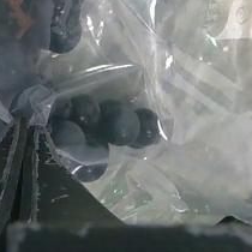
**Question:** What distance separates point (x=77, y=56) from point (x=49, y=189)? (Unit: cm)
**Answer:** ~14.0 cm

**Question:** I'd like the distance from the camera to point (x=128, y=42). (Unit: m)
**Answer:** ~0.237 m

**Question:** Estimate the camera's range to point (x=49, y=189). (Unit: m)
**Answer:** ~0.092 m

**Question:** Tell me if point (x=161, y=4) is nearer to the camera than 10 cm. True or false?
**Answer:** false

